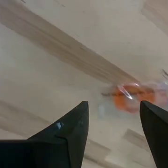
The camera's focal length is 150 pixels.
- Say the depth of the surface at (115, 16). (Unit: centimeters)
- roughly 11.4 centimeters
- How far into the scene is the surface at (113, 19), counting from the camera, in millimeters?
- roughly 115 millimeters
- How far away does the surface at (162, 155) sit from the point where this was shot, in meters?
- roughly 0.074 meters
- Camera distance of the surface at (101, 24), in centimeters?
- roughly 11.6 centimeters
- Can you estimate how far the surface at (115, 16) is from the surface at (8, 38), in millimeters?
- roughly 82 millimeters
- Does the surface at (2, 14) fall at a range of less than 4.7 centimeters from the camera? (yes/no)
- no
